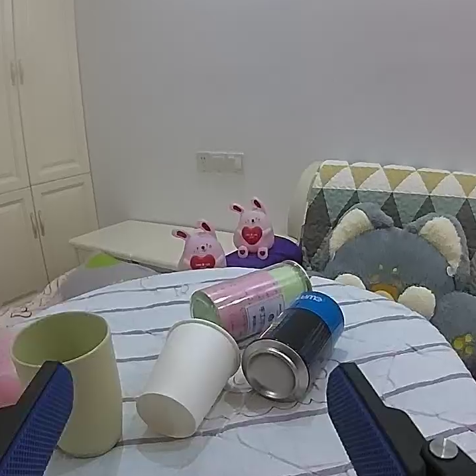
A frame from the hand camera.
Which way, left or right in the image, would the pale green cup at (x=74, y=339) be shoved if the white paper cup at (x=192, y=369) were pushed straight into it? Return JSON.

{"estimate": "left"}

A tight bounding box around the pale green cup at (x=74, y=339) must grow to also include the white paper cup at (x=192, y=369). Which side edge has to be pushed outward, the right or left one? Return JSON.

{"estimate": "right"}

